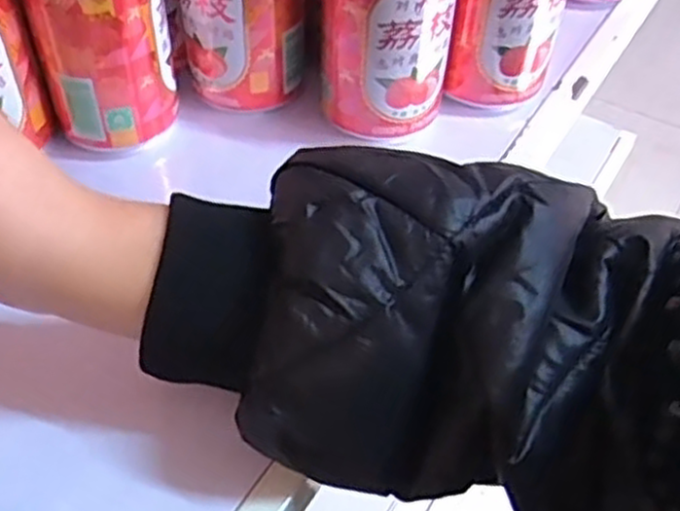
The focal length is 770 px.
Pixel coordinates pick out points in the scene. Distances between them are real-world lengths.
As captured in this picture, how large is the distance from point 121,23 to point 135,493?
0.209m

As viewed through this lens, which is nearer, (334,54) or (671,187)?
(334,54)

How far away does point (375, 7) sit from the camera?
1.166ft

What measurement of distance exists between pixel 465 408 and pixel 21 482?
167mm

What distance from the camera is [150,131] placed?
1.295 feet

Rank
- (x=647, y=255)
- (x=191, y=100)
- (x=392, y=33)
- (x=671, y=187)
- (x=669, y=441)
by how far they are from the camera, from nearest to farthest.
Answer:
1. (x=669, y=441)
2. (x=647, y=255)
3. (x=392, y=33)
4. (x=191, y=100)
5. (x=671, y=187)

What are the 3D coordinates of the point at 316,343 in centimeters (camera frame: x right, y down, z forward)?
(-0.7, 2.7, 23.2)

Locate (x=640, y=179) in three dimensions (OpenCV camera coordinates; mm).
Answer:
(651, -161, 1711)

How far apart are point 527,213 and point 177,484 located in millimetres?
158

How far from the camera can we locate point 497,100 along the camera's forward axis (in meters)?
0.431

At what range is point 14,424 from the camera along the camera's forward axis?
0.952 feet

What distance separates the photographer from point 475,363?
0.240 m

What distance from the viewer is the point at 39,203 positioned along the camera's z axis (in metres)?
0.233

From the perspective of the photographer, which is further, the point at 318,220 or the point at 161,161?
the point at 161,161

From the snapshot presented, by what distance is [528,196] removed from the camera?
25.2 cm

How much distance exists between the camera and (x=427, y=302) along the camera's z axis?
235 mm

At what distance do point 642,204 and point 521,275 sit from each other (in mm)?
1557

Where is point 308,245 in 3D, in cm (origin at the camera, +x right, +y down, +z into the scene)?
(-1.0, -0.3, 23.7)

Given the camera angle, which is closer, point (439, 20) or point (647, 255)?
point (647, 255)

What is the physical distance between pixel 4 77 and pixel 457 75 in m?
0.233

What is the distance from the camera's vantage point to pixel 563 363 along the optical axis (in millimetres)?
253

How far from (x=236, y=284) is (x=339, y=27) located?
0.171 metres

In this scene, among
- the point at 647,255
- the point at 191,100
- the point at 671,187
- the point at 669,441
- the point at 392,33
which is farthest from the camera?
the point at 671,187
